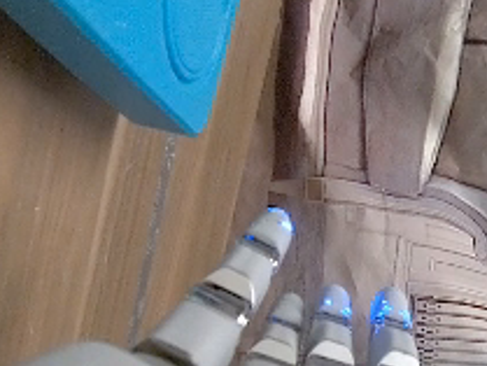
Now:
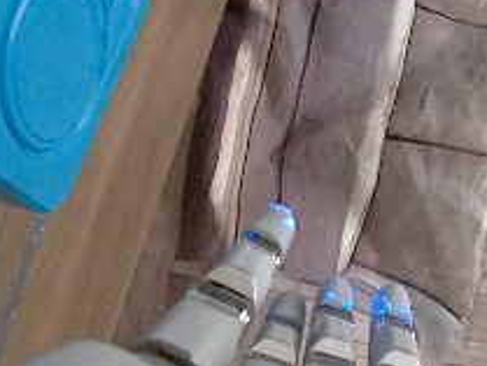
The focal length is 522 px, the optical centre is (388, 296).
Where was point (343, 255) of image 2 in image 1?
[425, 167]
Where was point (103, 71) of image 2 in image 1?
[227, 3]
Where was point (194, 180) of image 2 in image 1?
[286, 100]
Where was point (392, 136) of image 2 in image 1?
[471, 40]
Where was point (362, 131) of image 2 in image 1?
[440, 38]
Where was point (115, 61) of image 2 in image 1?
out of view
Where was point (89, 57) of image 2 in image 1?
out of view
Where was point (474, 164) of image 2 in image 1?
out of view
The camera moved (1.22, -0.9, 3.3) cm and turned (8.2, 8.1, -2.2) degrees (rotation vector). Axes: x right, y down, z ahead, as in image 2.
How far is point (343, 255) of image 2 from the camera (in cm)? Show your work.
Match in image 1: (425, 167)
Lens distortion: small, but non-square pixels can throw off triangulation
Depth by eye ≈ 63.3 cm
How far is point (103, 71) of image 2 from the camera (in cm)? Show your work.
Match in image 1: (227, 3)
Lens distortion: small, but non-square pixels can throw off triangulation
Depth by eye ≈ 22.1 cm
